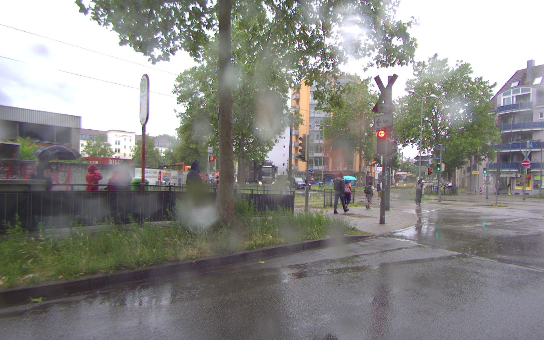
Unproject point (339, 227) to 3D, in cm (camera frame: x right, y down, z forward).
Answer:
(185, 151, 846)

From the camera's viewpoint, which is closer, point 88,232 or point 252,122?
point 88,232

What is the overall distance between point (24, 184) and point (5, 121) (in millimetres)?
20808

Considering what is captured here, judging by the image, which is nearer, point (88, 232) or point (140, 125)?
point (88, 232)

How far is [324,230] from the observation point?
8.05 metres

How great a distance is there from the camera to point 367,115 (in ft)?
36.3

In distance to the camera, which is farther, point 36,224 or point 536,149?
point 536,149

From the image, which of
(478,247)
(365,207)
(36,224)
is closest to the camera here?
(36,224)

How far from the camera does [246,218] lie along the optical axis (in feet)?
23.4

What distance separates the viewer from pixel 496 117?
4328cm

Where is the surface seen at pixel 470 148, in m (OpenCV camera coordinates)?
(21.16, -2.21, 33.40)

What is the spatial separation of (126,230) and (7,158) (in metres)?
11.3

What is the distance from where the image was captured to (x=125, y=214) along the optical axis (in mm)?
5861

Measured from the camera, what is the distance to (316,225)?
27.0ft

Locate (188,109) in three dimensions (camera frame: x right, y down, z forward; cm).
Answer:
(-694, -488, 2569)

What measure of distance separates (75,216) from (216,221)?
9.58 feet

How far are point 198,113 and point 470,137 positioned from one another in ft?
94.1

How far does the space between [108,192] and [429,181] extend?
3701cm

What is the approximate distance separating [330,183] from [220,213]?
7.85 metres

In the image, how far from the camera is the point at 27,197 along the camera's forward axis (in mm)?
5746

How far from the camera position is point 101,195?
668 cm

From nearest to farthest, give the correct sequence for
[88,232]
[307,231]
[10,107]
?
[88,232] → [307,231] → [10,107]

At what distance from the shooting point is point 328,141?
197ft
